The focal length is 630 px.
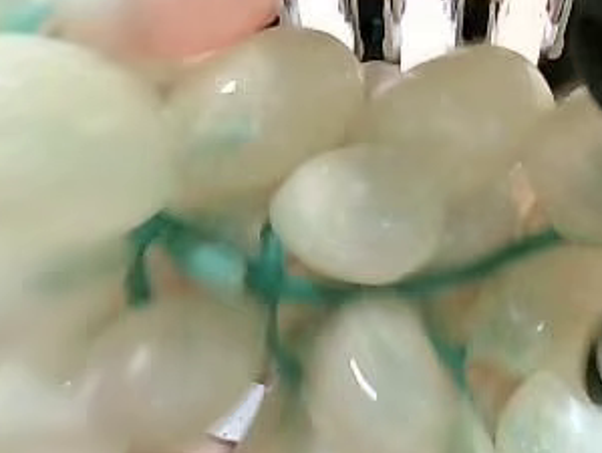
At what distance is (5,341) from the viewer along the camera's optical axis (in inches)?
3.94

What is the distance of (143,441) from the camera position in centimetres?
10.1

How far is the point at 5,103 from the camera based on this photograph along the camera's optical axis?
0.09m

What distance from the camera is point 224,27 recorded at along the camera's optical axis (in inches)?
3.66

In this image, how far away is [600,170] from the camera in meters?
0.09

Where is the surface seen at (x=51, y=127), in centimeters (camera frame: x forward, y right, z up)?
(8.8, -3.1, 1.3)

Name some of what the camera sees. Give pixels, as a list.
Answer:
- green grapes (307, 276)

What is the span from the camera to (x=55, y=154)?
8.9 centimetres

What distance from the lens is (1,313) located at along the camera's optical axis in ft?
0.32

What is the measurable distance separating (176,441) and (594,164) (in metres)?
0.08

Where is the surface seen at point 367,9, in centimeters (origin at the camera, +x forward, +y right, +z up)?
(14.1, 1.5, 4.9)

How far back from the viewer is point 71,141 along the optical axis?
3.53 inches
